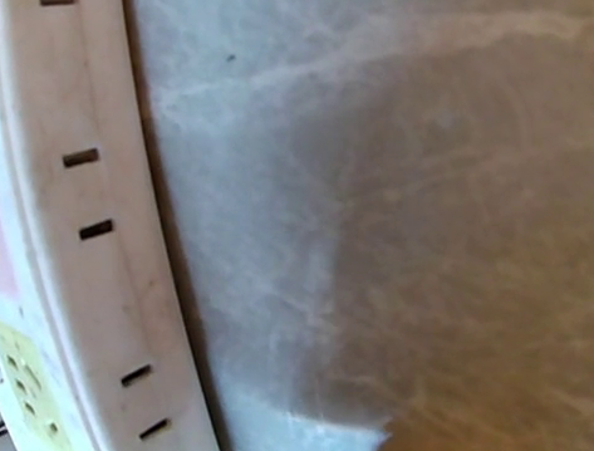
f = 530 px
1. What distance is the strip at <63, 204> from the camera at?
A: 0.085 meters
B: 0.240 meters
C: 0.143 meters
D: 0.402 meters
A
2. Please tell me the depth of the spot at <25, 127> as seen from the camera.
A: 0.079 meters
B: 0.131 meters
A
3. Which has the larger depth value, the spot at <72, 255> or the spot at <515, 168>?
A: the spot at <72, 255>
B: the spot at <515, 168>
A
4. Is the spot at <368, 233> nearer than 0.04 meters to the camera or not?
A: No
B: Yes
A
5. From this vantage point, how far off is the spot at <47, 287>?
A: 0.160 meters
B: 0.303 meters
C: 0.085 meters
C
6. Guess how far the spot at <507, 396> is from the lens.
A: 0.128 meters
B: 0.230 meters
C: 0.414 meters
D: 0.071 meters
D
